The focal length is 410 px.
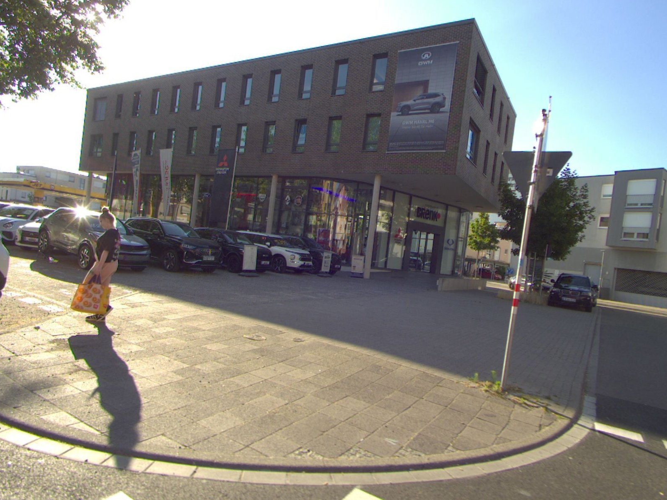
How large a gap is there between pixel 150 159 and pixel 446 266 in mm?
24642

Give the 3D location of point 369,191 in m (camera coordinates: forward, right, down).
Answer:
(27.87, 2.46, -3.84)

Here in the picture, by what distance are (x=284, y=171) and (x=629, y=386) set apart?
22079 millimetres

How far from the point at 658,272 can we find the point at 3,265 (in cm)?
5298

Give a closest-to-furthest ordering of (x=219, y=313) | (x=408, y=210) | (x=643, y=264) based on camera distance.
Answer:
(x=219, y=313) < (x=408, y=210) < (x=643, y=264)

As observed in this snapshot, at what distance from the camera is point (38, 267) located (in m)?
12.0

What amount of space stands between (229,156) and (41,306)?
16893mm

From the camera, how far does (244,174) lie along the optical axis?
2817cm

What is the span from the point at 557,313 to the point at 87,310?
652 inches

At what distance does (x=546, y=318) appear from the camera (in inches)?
566

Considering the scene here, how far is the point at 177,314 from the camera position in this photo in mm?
7605

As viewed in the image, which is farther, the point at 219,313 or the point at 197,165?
the point at 197,165

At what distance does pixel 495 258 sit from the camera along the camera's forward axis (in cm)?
7307

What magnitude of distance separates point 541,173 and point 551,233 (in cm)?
1712

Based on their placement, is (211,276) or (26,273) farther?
(211,276)

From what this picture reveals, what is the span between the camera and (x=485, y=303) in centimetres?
1701

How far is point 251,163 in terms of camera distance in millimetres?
27421

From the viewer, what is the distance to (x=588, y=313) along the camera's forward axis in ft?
60.9

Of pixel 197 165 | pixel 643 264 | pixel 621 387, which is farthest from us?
pixel 643 264

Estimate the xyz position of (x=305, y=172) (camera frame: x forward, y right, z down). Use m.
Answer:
(24.97, -1.69, -4.50)

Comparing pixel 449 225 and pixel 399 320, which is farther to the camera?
pixel 449 225

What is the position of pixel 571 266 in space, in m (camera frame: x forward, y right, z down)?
(42.80, 25.16, 1.68)

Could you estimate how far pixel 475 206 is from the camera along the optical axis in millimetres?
29121
